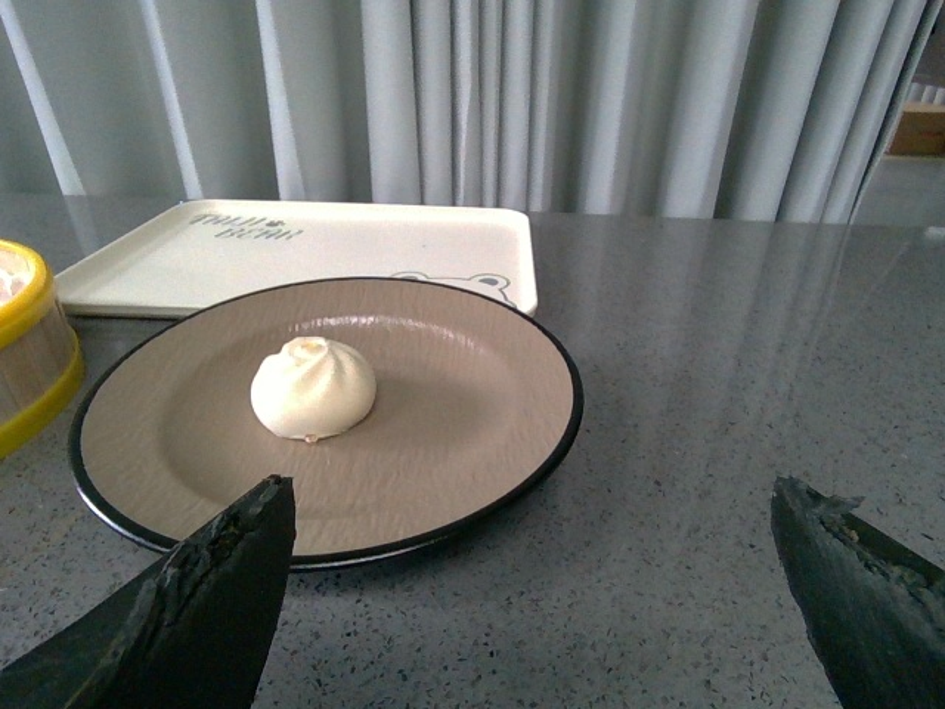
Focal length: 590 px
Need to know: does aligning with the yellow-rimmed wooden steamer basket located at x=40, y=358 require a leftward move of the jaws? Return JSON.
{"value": true}
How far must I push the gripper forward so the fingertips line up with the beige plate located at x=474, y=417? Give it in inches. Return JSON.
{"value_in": 6.4}
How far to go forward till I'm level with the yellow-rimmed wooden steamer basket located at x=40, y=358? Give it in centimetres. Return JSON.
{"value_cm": 19.9}
